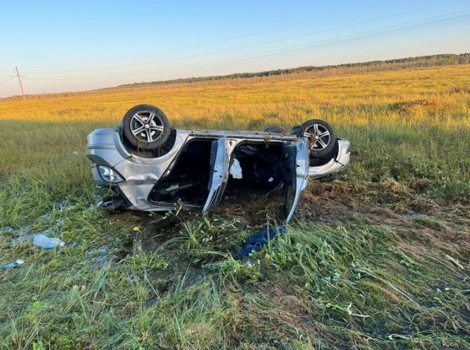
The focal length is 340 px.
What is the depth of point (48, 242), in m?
3.521
